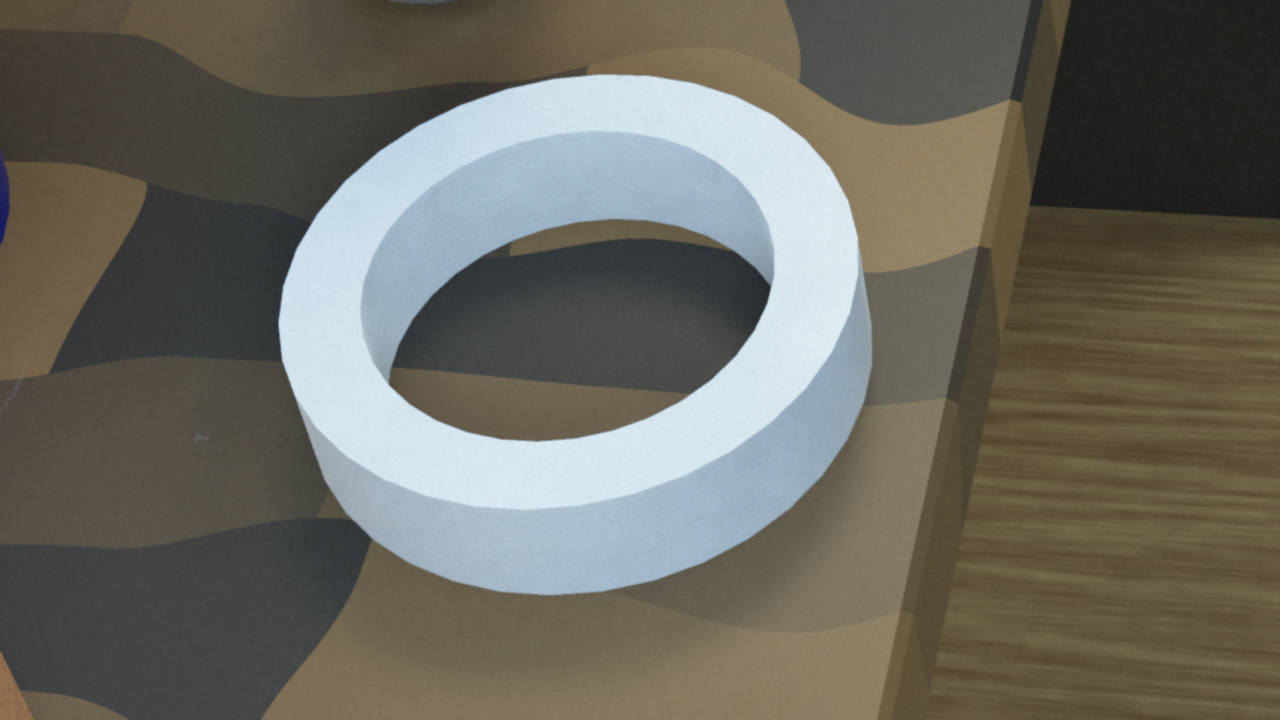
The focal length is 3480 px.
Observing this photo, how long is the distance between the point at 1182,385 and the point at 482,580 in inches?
36.38

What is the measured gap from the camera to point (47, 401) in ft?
2.17

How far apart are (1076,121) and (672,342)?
35.99 inches

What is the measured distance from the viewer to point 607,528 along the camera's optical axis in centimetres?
59.7

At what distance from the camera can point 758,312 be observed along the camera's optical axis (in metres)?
0.65

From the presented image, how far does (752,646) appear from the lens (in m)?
0.60

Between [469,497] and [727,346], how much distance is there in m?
0.07

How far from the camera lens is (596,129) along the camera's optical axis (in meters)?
0.65

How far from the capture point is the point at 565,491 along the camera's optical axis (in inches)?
23.40

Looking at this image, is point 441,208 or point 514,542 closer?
point 514,542

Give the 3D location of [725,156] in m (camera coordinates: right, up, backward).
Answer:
(0.016, 0.038, -0.642)

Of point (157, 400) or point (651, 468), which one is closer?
point (651, 468)

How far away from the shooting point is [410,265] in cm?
65.4

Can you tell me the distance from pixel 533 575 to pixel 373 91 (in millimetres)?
138

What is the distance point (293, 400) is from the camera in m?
0.65

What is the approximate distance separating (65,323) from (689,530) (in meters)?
0.14

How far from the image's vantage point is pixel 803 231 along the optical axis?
626 mm

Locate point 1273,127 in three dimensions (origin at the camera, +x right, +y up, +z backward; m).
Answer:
(0.275, 0.101, -1.512)

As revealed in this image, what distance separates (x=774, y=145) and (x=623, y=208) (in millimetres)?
39

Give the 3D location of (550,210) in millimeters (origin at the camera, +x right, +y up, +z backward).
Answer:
(-17, 29, -667)
